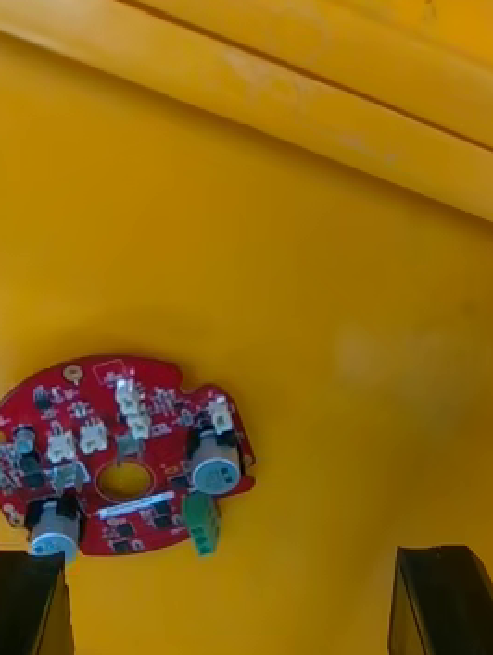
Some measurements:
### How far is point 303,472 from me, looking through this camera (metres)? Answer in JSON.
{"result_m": 0.276}

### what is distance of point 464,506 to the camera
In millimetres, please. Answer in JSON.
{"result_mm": 286}

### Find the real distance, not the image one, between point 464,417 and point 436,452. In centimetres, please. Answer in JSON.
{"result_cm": 1.7}

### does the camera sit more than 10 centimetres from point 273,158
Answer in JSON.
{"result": true}

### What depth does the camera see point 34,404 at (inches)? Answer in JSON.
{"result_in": 9.5}

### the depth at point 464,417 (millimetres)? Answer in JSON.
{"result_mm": 269}

